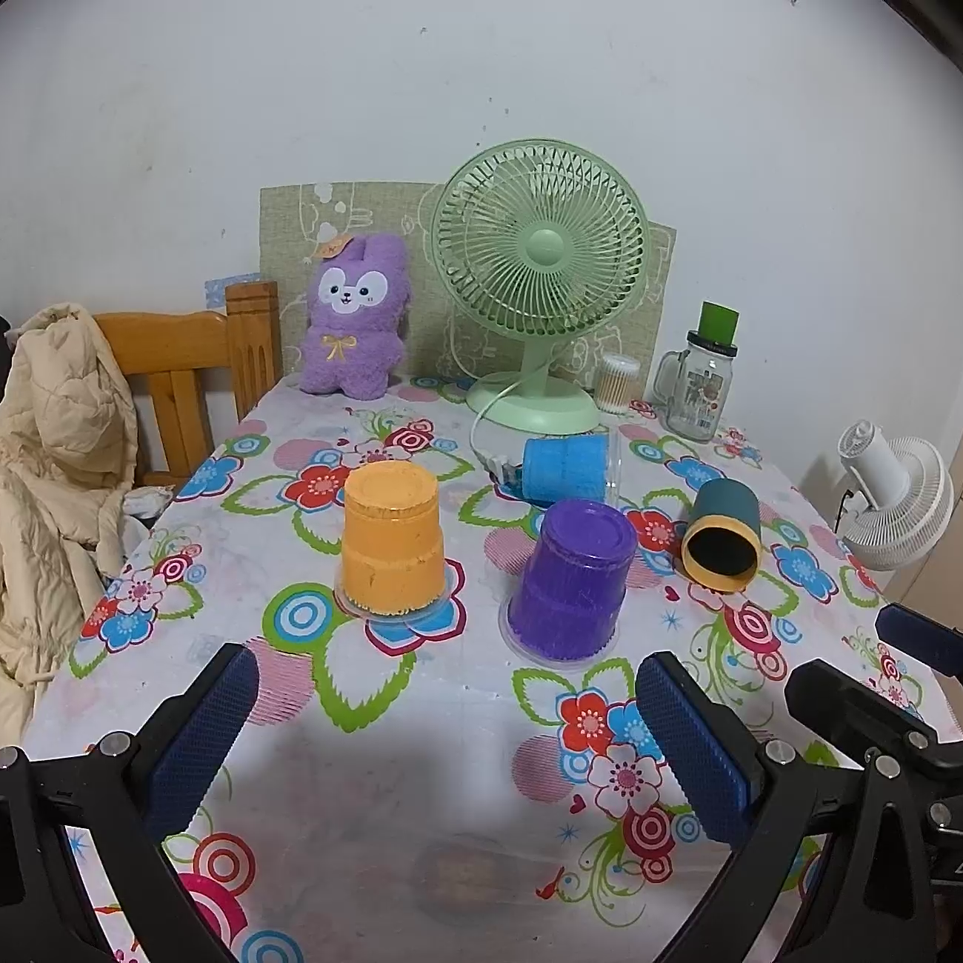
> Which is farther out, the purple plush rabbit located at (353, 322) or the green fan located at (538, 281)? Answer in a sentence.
Of the purple plush rabbit located at (353, 322) and the green fan located at (538, 281), the more distant from the viewpoint is the purple plush rabbit.
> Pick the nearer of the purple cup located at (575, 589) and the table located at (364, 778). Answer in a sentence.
From the camera's viewpoint, the closer of the purple cup located at (575, 589) and the table located at (364, 778) is the table.
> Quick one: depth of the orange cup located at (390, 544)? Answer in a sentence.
The orange cup located at (390, 544) has a depth from the camera of 24.7 cm.
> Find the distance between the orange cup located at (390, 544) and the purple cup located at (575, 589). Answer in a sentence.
The segment joining the orange cup located at (390, 544) and the purple cup located at (575, 589) has a length of 10.2 cm.
